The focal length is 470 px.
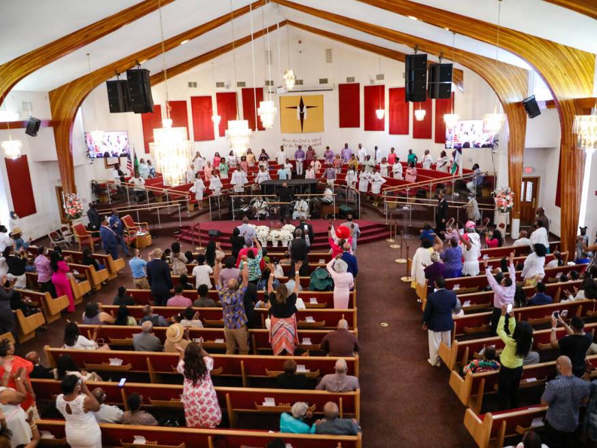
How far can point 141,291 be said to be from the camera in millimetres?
9114

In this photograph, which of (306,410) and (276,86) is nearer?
(306,410)

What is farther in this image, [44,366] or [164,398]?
[44,366]

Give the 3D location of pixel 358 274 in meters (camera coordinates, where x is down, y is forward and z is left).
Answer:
(1.27, 11.66, -1.51)

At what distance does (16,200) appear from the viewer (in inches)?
604

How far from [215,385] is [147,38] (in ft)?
35.7

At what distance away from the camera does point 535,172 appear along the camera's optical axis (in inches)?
613

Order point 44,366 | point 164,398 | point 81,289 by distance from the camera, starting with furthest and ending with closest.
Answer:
point 81,289
point 44,366
point 164,398

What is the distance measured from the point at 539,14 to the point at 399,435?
788cm

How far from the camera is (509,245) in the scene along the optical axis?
13903 mm

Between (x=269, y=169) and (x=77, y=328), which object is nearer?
(x=77, y=328)

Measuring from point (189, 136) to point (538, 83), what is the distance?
1507 centimetres

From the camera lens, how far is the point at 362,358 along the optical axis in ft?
25.3

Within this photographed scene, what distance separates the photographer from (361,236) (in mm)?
14792

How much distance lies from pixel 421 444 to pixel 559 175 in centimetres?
1187

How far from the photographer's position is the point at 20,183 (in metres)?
15.5

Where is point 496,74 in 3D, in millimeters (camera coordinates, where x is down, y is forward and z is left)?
(-4439, 13797, -5886)

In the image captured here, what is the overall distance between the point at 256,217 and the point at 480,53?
8678mm

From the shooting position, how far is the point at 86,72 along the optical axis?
14.8 m

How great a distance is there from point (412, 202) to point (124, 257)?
10.1 m

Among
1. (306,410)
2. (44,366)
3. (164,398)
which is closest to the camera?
(306,410)

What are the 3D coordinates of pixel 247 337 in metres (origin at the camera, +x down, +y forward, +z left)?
(1.66, 6.83, 0.74)

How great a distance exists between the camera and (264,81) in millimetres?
23168
